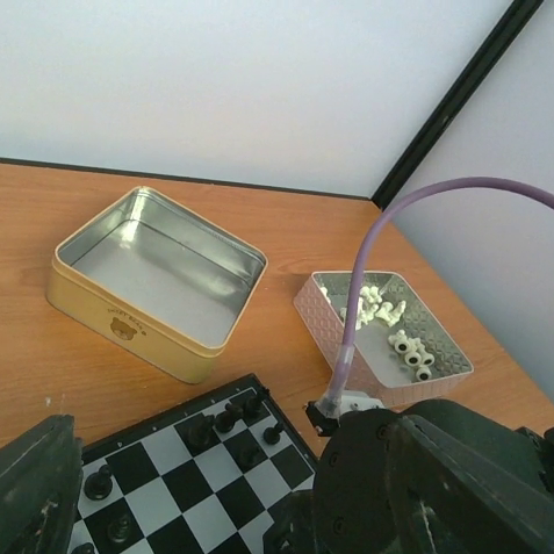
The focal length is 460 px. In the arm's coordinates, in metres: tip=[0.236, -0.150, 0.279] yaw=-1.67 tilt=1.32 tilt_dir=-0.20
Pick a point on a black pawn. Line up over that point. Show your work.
Black pawn: pixel (99, 484)
Spot straight below the gripper: below the picture
Offset right in the picture ≈ -0.002 m
Offset up in the picture ≈ 0.096 m
Picture right, in the arm's axes = (cos(yaw), sin(yaw)) = (cos(-1.67), sin(-1.67)) = (-0.099, -0.995)
Picture up, in the arm's axes = (-sin(yaw), cos(yaw)) = (0.995, -0.099)
Move = offset right * picture right + offset up * picture up = -0.002 * (-0.099, -0.995) + 0.096 * (0.995, -0.099) = (0.096, -0.008) m
Goal = tip + move = (0.236, -0.150) + (0.096, -0.008) = (0.332, -0.158) m
Distance to move = sqrt(0.096^2 + (-0.008)^2) = 0.096 m
Lined up before the move (within 0.02 m)? 0.096 >= 0.02, so no
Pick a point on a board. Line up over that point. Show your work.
Board: pixel (194, 504)
Spot straight below the gripper: below the picture
Offset right in the picture ≈ 0.072 m
Offset up in the picture ≈ 0.101 m
Picture right, in the arm's axes = (cos(yaw), sin(yaw)) = (cos(-1.67), sin(-1.67)) = (-0.099, -0.995)
Picture up, in the arm's axes = (-sin(yaw), cos(yaw)) = (0.995, -0.099)
Move = offset right * picture right + offset up * picture up = 0.072 * (-0.099, -0.995) + 0.101 * (0.995, -0.099) = (0.093, -0.082) m
Goal = tip + move = (0.236, -0.150) + (0.093, -0.082) = (0.329, -0.232) m
Distance to move = sqrt(0.093^2 + (-0.082)^2) = 0.124 m
Lined up before the move (within 0.02 m)? 0.124 >= 0.02, so no
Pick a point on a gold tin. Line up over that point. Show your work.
Gold tin: pixel (160, 281)
Spot straight below the gripper: below the picture
Offset right in the picture ≈ 0.017 m
Offset up in the picture ≈ 0.346 m
Picture right, in the arm's axes = (cos(yaw), sin(yaw)) = (cos(-1.67), sin(-1.67)) = (-0.099, -0.995)
Picture up, in the arm's axes = (-sin(yaw), cos(yaw)) = (0.995, -0.099)
Move = offset right * picture right + offset up * picture up = 0.017 * (-0.099, -0.995) + 0.346 * (0.995, -0.099) = (0.343, -0.051) m
Goal = tip + move = (0.236, -0.150) + (0.343, -0.051) = (0.579, -0.201) m
Distance to move = sqrt(0.343^2 + (-0.051)^2) = 0.347 m
Lined up before the move (within 0.02 m)? 0.347 >= 0.02, so no
